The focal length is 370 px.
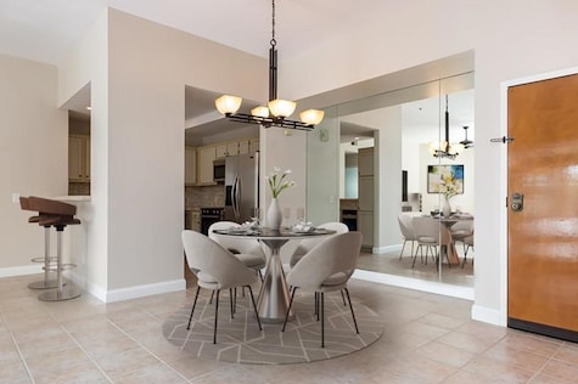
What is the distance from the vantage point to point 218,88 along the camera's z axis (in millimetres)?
4922

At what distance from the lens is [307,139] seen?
602 cm

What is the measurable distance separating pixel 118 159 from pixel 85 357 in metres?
2.17

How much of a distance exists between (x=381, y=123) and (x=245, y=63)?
84.0 inches

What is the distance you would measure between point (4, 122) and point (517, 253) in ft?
21.5

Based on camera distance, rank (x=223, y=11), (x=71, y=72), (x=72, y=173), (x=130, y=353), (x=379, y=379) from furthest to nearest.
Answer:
1. (x=72, y=173)
2. (x=71, y=72)
3. (x=223, y=11)
4. (x=130, y=353)
5. (x=379, y=379)

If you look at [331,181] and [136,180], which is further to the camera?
[331,181]

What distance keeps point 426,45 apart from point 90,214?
4.19 meters

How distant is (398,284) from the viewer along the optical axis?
15.7 ft

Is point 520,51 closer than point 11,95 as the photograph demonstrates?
Yes

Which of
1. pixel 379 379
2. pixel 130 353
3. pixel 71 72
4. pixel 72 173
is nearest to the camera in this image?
pixel 379 379

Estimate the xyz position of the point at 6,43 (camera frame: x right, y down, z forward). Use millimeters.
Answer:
(-3697, -1949, 4931)

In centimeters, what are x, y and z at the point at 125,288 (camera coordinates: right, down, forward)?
(-178, 106, 403)

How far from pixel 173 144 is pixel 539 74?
377 cm

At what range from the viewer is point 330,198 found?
19.4ft

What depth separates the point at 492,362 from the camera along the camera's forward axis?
2485 millimetres

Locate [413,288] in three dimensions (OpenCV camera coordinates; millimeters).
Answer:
(1559, 1216, 4592)

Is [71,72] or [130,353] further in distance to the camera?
[71,72]

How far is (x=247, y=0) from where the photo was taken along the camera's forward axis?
388 centimetres

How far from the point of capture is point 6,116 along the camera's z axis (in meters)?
5.31

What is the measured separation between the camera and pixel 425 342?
284cm

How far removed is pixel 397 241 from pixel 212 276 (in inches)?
129

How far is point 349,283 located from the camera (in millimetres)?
4949
